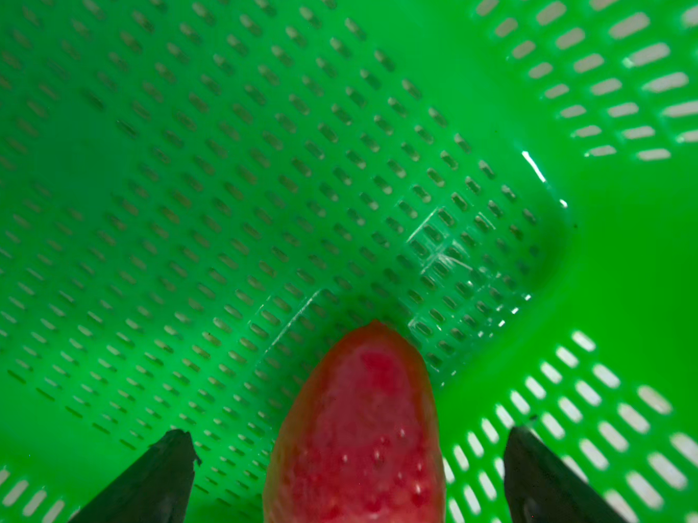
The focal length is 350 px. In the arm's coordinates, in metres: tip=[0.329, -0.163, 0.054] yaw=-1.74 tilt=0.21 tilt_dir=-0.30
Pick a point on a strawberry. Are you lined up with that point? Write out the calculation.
Strawberry: pixel (358, 495)
Spot straight below the gripper: (339, 418)
Error right in the picture ≈ 0.006 m
Error up in the picture ≈ -0.015 m
Picture right, in the arm's axes = (cos(yaw), sin(yaw)) = (cos(-1.74), sin(-1.74)) = (-0.168, -0.986)
Picture up, in the arm's axes = (-sin(yaw), cos(yaw)) = (0.986, -0.168)
Move = error right * picture right + error up * picture up = 0.006 * (-0.168, -0.986) + (-0.015) * (0.986, -0.168) = (-0.016, -0.003) m
Goal = tip + move = (0.329, -0.163) + (-0.016, -0.003) = (0.313, -0.166) m
Length of the move = sqrt((-0.016)^2 + (-0.003)^2) = 0.016 m
Lined up (within 0.02 m)? 0.016 < 0.02, so yes
